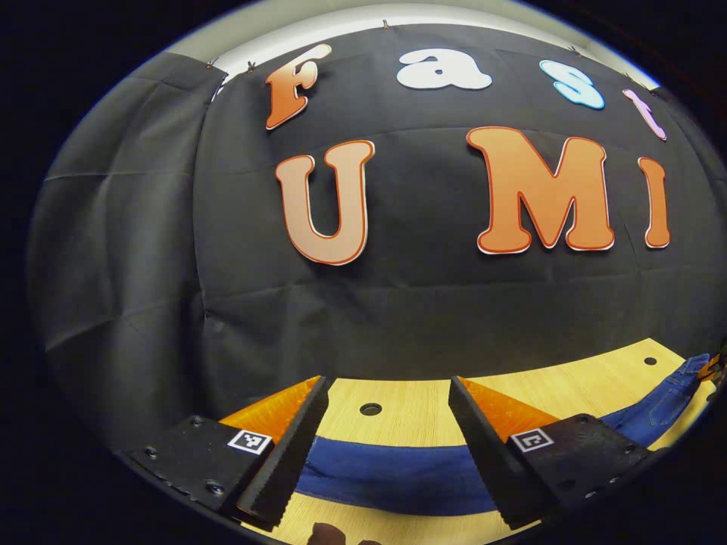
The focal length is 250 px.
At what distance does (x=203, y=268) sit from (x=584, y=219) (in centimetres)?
97.5

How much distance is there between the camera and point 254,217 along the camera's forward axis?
60.2 centimetres

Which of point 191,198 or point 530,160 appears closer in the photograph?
point 530,160

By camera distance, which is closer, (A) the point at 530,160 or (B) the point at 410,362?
(A) the point at 530,160

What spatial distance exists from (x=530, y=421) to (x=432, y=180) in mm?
497

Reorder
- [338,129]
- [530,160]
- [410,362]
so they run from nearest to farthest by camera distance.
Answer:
[530,160]
[338,129]
[410,362]

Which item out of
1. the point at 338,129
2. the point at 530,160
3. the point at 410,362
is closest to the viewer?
the point at 530,160

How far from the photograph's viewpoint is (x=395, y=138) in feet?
1.496

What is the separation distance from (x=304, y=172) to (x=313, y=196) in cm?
7.7

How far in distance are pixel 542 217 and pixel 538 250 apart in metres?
0.084

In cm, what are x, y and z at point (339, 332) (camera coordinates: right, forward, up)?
(-6.5, 61.4, -18.0)

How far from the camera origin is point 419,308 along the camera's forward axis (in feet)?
1.776

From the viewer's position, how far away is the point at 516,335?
0.490 m

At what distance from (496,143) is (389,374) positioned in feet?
2.349

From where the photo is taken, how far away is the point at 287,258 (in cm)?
61.9

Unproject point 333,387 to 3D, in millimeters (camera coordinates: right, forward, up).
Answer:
(-95, 624, -378)

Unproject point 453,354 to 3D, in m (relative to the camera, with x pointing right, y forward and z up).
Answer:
(0.230, 0.555, -0.243)

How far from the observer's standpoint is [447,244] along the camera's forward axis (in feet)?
1.590

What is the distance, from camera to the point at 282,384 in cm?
62.4

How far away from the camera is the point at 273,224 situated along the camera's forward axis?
2.018 feet

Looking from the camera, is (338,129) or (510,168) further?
(338,129)

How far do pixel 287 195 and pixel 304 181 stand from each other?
6.8cm

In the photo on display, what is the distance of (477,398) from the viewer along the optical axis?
10.4 centimetres
